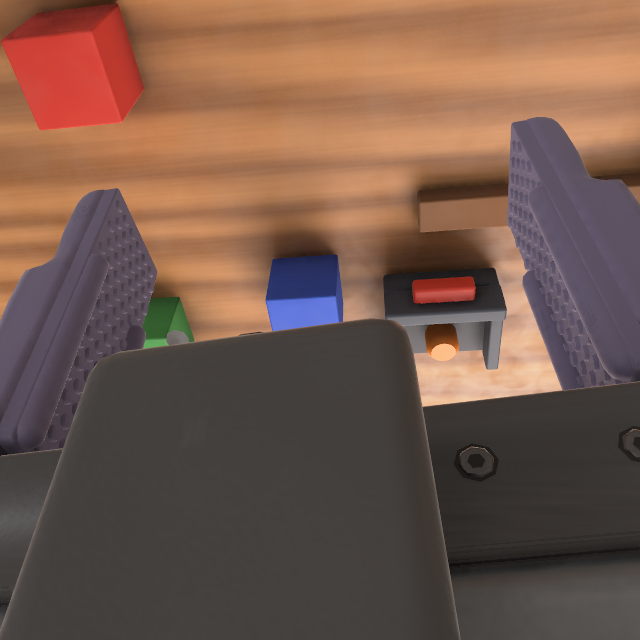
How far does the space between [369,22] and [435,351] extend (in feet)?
0.989

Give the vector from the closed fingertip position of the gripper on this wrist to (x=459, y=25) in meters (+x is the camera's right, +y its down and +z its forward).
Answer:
(0.104, -0.189, 0.298)

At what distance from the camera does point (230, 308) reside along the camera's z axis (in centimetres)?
65.0

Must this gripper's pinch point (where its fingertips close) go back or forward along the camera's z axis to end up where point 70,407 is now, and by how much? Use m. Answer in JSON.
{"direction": "back", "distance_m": 0.040}

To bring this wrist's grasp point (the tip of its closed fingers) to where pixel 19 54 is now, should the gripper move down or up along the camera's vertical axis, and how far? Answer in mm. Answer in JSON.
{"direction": "up", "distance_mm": 152}

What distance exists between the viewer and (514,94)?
48.6cm

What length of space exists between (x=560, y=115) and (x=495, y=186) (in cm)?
7.5

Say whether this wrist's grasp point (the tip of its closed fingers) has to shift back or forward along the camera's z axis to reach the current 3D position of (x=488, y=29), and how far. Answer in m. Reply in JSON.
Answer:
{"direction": "forward", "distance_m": 0.299}

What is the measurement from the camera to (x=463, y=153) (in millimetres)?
521

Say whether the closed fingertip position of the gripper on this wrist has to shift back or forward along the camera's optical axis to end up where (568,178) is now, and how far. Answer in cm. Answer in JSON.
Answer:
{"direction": "back", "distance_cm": 3.6}

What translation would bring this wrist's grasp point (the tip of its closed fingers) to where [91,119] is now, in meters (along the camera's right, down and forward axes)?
(-0.166, -0.117, 0.291)

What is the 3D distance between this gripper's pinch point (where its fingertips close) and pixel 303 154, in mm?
390

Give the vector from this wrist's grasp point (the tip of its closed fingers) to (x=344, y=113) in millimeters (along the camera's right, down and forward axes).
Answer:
(21, -140, 347)

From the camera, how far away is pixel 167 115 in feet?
1.674

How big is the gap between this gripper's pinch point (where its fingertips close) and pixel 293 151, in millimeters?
390

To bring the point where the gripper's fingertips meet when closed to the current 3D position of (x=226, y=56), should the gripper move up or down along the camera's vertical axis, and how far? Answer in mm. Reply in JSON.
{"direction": "up", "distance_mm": 176}

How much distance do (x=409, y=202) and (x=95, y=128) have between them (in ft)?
0.920

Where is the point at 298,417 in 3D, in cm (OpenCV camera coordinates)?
(-0.2, 0.8, 5.0)

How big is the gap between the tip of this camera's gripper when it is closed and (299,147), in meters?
0.388

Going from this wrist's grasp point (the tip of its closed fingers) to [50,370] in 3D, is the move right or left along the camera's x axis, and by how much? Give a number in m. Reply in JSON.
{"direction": "left", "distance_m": 0.047}
